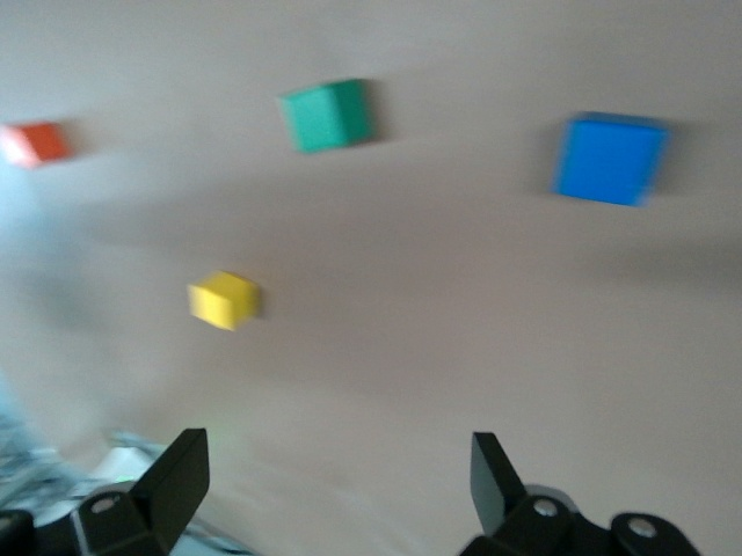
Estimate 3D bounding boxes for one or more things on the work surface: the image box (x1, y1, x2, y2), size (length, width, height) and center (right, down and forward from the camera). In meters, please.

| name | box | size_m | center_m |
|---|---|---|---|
| green cube | [279, 79, 372, 153] | [0.053, 0.049, 0.050] | [-0.034, -0.140, 0.385] |

